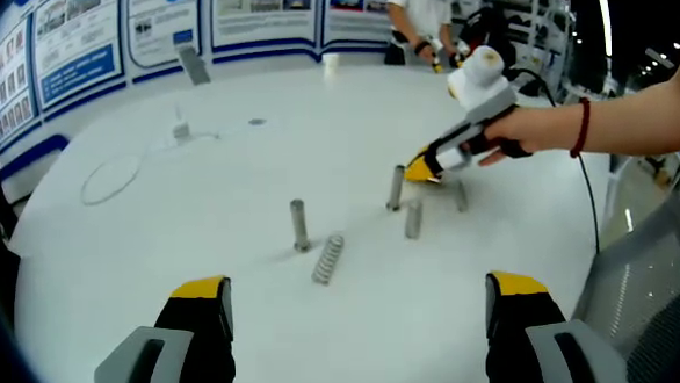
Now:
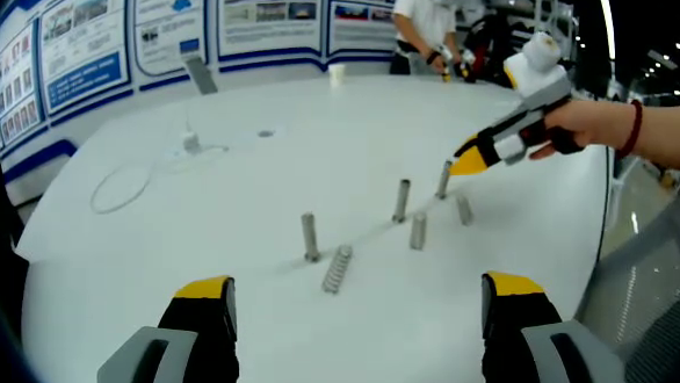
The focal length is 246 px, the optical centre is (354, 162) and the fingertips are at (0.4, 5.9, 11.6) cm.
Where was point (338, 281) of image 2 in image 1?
[329, 271]
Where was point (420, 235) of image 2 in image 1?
[415, 223]
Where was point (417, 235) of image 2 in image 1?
[412, 223]
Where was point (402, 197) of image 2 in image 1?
[396, 184]
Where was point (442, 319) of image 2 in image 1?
[439, 312]
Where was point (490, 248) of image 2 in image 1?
[487, 239]
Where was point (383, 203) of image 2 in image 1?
[376, 191]
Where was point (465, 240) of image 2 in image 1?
[462, 230]
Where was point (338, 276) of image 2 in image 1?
[329, 266]
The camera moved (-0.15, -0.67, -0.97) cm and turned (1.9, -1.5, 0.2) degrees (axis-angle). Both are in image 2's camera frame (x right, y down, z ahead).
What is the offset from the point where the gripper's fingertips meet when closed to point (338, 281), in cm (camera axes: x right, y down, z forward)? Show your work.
Same point in image 1: (329, 271)
Lens distortion: small
Without the rotation = (329, 271) rotated by (-1.9, 1.5, -0.2) degrees = (336, 281)
Parallax in x = 336 − 338 = -2 px, too small to triangulate
Depth ≈ 21.7 cm
Right of the camera ≈ -1.5 cm
Down from the camera ≈ 11.4 cm
Offset = (right, down, depth) − fingertips = (-1.5, 11.4, 21.7) − (0.4, 5.9, 11.6) = (-1.9, 5.5, 10.1) cm
Is that point where the fingertips would close? no
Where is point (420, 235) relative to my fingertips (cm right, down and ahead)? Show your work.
Same point in image 1: (415, 223)
Lens distortion: small
Without the rotation = (415, 223) rotated by (-1.9, 1.5, -0.2) degrees = (423, 232)
Parallax in x = 423 − 420 = 3 px, too small to triangulate
Depth ≈ 26.8 cm
Right of the camera ≈ 7.6 cm
Down from the camera ≈ 8.3 cm
Offset = (right, down, depth) − fingertips = (7.6, 8.3, 26.8) − (0.4, 5.9, 11.6) = (7.2, 2.4, 15.2) cm
Is that point where the fingertips would close? no
